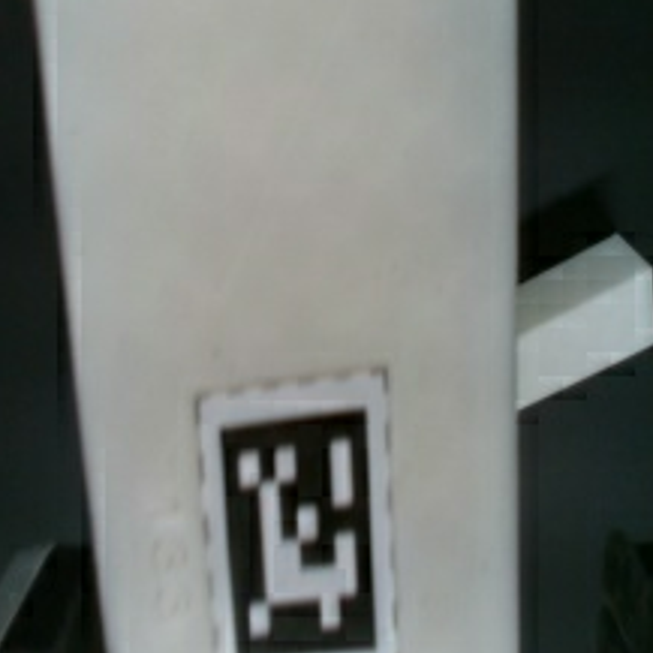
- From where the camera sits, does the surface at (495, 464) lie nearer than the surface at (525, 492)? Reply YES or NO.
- YES.
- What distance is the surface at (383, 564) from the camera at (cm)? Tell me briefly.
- I'd estimate 6.7 centimetres.
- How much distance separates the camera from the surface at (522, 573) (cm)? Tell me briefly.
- Depth: 27.0 centimetres.
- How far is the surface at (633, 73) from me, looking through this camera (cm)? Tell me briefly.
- Its depth is about 21.3 centimetres.
